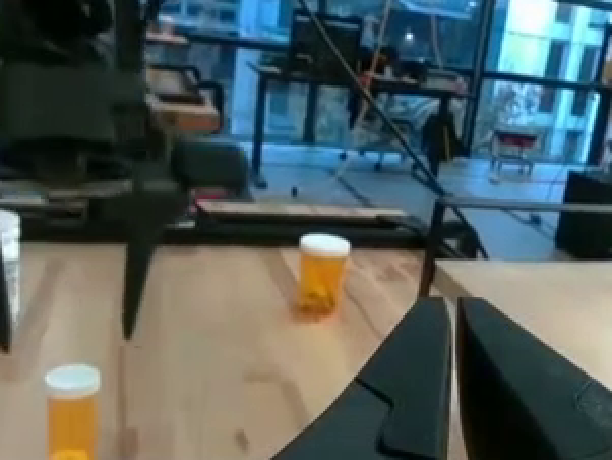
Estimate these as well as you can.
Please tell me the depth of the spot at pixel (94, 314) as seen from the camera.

57.7 cm.

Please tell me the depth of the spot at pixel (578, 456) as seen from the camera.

5.8 cm.

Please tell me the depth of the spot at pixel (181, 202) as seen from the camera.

35.5 cm.

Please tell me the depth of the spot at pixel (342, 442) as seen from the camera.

6.2 cm.

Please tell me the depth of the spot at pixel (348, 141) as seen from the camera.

441.7 cm.

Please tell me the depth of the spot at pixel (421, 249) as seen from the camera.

82.7 cm.

